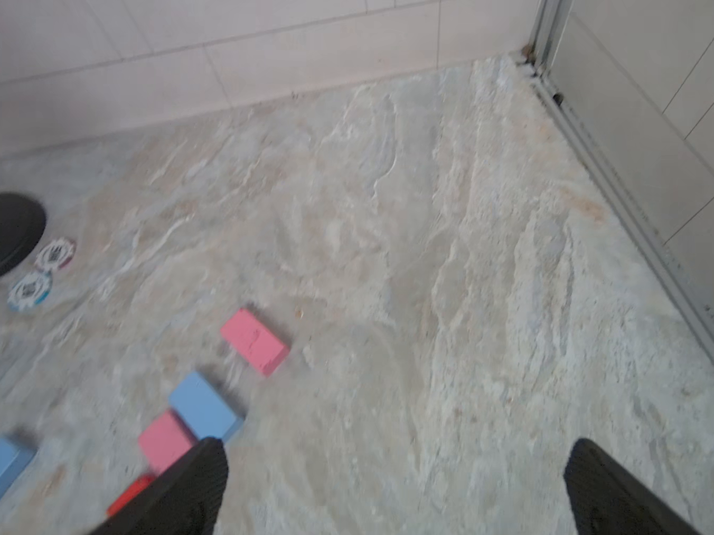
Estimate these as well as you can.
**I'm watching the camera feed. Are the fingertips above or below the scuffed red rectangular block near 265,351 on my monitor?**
below

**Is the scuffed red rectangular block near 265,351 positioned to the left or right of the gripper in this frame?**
left

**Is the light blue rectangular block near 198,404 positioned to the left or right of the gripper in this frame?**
left

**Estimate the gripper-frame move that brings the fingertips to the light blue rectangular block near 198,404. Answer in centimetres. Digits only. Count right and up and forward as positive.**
-16.1, -14.9, 14.4

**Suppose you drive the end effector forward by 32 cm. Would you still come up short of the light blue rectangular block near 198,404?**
no

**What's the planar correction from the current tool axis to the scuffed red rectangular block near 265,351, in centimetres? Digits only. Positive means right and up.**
-11.2, -12.4

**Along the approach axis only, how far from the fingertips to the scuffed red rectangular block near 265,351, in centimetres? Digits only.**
17.5

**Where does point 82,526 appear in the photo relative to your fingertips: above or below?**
below

